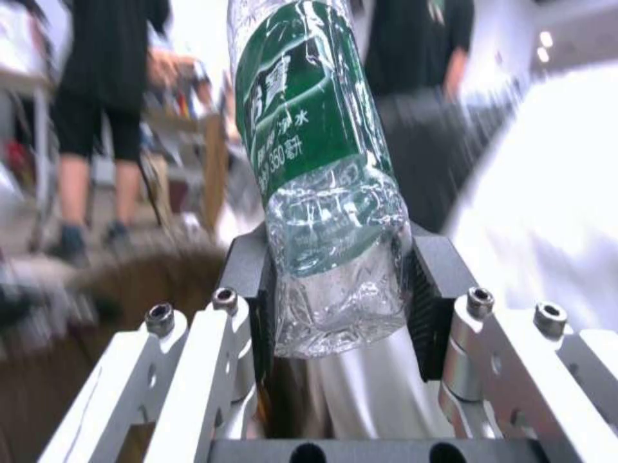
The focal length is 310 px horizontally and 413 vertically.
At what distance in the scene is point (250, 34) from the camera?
5.14 inches

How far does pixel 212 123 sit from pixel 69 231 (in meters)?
0.89

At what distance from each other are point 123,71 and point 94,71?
0.12 m

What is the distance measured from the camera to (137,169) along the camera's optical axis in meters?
1.58

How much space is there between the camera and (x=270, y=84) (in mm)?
117

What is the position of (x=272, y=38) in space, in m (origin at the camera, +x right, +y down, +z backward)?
(-0.014, -0.056, -0.122)

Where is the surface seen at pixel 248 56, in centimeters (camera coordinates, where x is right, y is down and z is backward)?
(-2.5, -5.3, -12.9)

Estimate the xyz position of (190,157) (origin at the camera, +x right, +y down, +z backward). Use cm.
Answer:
(-91.8, -42.9, -244.2)

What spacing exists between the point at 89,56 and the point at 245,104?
5.355ft

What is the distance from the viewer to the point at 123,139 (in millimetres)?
1527

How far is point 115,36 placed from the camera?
1405 millimetres

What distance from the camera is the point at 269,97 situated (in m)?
0.12

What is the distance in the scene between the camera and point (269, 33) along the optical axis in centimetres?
12.4

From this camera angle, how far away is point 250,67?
12.7 cm

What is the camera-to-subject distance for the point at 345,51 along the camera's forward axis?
0.389 ft

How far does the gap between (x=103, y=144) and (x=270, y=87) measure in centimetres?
171.7
